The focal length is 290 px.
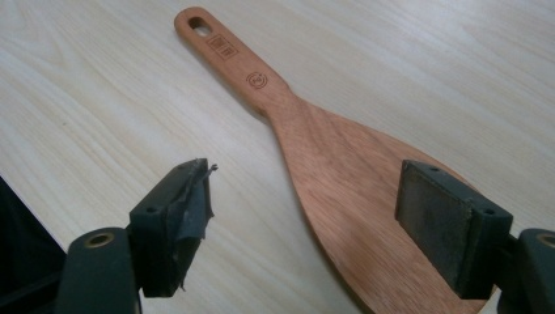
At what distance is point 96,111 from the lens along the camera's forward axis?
16.5 cm

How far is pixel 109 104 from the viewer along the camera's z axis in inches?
6.58

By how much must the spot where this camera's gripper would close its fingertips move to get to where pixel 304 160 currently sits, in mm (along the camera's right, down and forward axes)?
(6, -5, 39)

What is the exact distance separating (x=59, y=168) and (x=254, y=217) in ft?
0.356

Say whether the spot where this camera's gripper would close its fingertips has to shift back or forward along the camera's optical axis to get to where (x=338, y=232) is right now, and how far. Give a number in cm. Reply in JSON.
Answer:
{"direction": "forward", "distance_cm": 2.1}

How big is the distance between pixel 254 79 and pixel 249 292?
0.112m

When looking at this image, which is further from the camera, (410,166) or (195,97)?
(195,97)

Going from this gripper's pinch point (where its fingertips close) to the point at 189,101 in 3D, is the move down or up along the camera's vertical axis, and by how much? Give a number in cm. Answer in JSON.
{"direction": "up", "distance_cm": 3.9}

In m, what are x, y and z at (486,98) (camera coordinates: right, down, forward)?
(0.123, -0.034, 0.166)

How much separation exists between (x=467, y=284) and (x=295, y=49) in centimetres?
15.5

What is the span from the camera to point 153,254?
6.5 cm

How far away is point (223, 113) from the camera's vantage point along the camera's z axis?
0.164 metres

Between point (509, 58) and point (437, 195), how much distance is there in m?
0.160

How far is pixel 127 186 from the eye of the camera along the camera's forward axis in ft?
0.483

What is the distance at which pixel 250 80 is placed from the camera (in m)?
0.164

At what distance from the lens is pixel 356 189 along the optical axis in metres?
0.143

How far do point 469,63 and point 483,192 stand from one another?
85 mm

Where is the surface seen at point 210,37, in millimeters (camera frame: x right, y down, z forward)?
(-42, -75, 177)

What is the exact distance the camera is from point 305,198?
0.461ft

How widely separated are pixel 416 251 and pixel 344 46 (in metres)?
0.128

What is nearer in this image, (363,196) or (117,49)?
(363,196)

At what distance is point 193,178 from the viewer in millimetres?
84

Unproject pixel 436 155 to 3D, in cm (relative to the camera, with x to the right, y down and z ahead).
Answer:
(8.6, -0.1, 15.3)

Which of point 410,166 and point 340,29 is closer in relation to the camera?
point 410,166

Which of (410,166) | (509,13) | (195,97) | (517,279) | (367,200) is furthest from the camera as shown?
(509,13)

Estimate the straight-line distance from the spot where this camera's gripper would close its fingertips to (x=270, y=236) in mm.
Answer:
42

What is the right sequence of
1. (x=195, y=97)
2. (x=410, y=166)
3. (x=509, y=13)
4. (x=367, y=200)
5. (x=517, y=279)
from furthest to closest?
(x=509, y=13), (x=195, y=97), (x=367, y=200), (x=410, y=166), (x=517, y=279)
